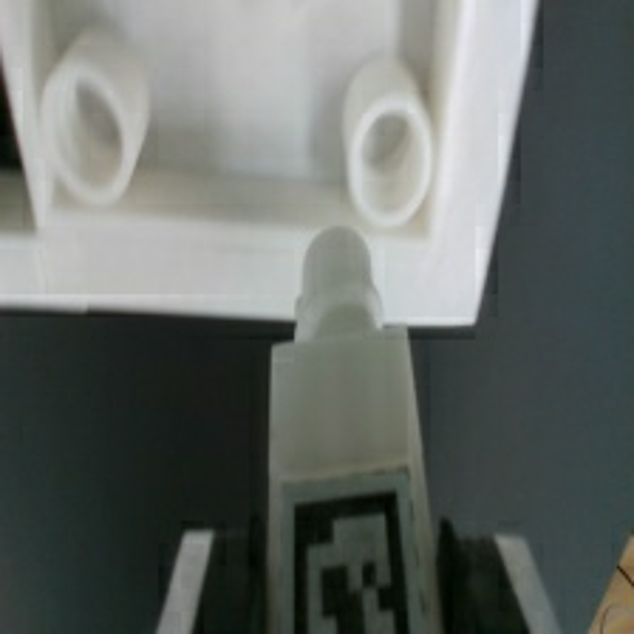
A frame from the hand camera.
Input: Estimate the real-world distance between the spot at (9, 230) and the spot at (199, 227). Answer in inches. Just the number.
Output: 3.0
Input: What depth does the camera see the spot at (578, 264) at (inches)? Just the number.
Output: 9.0
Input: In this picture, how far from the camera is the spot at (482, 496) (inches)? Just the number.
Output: 11.4
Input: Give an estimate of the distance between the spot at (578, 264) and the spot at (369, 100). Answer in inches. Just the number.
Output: 5.3
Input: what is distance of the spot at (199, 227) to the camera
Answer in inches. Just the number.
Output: 7.0
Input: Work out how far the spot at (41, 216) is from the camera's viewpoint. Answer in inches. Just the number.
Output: 7.0
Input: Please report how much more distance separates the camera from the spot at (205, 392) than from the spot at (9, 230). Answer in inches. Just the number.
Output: 2.6
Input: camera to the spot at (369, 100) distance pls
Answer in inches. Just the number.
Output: 6.5
